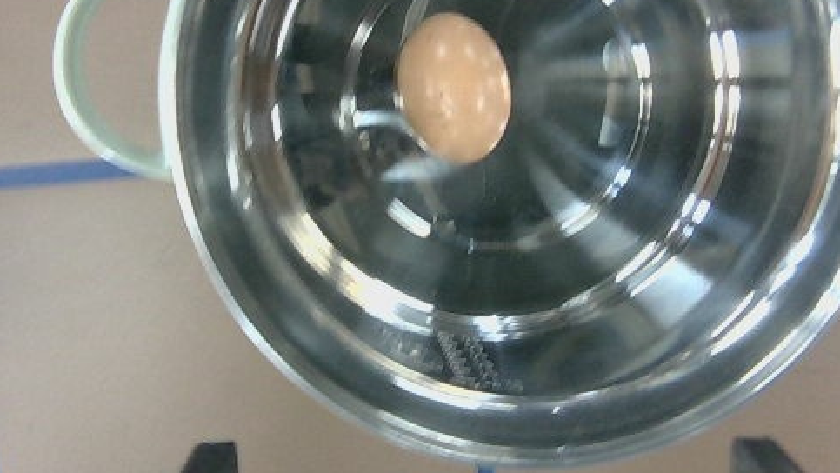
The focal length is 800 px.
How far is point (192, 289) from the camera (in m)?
0.373
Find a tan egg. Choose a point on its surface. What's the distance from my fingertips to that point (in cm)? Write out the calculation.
Where the fingertips would meet: pixel (479, 460), depth ≈ 16.0 cm
Tan egg: pixel (453, 73), depth ≈ 32.3 cm
Forward = object depth − fingertip depth = 32.3 − 16.0 = 16.3 cm
Right of the fingertips ≈ 0.1 cm
Down from the fingertips ≈ -9.6 cm
Straight-line distance = √(forward² + right² + down²) = √(16.3² + 0.1² + (-9.6)²) = 18.9 cm
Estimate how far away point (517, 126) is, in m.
0.348
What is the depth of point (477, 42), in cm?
32.6
